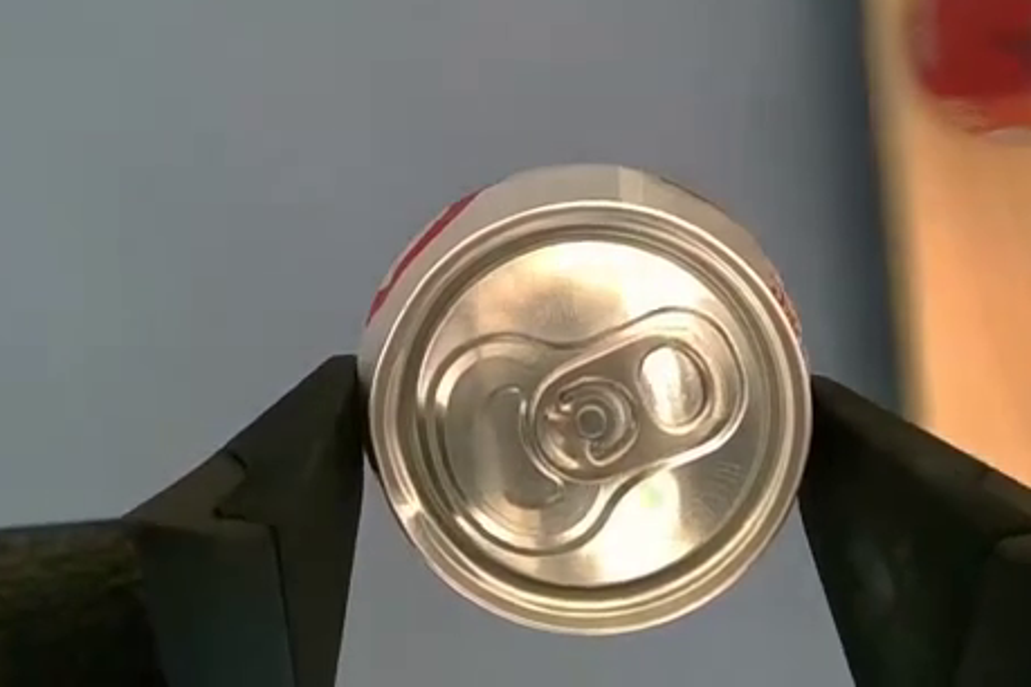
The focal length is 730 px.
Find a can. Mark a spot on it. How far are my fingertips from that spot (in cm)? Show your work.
Where the fingertips would meet: at (592, 411), depth ≈ 10.9 cm
Can: at (587, 371), depth ≈ 9.4 cm
Ahead = object depth − fingertip depth = 9.4 − 10.9 = -1.5 cm
Right of the fingertips ≈ -0.2 cm
Down from the fingertips ≈ -0.8 cm
Straight-line distance = √(ahead² + right² + down²) = √((-1.5)² + (-0.2)² + (-0.8)²) = 1.7 cm
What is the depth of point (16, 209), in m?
0.244
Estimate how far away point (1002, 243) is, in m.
0.200
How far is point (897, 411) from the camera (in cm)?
23.5
